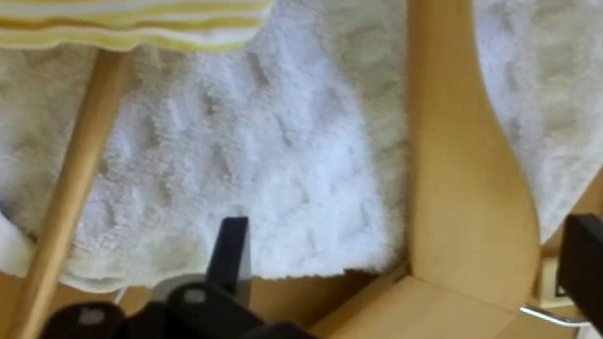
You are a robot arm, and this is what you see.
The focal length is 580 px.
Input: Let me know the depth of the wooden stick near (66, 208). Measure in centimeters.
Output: approximately 16.4 cm
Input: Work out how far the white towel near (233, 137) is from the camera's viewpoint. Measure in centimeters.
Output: approximately 16.9 cm
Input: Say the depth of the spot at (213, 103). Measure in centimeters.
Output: approximately 16.8 cm
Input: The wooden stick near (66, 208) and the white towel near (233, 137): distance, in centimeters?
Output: approximately 5.1 cm
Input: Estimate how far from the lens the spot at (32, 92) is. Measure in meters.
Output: approximately 0.169 m
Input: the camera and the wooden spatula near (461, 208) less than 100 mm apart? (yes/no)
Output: no
